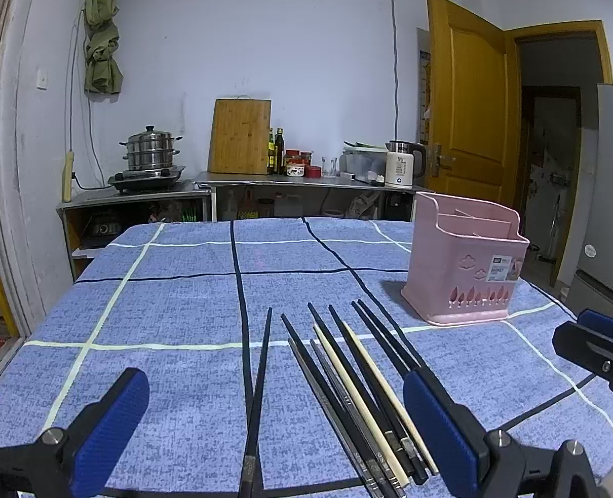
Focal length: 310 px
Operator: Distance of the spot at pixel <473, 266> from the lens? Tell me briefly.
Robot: The spot at pixel <473, 266> has a depth from the camera of 32.2 cm.
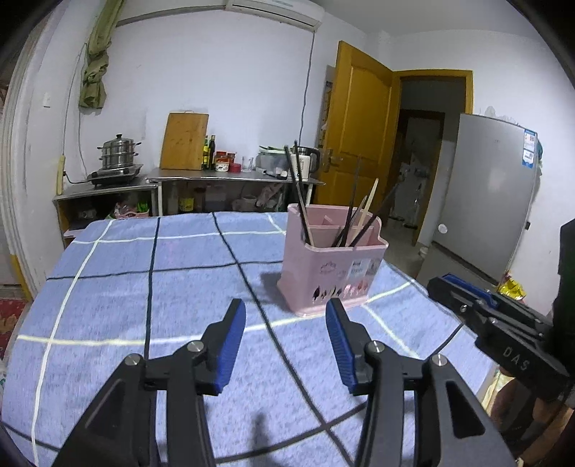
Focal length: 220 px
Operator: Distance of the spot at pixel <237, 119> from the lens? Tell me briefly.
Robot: The spot at pixel <237, 119> has a depth from the camera of 148.1 cm.
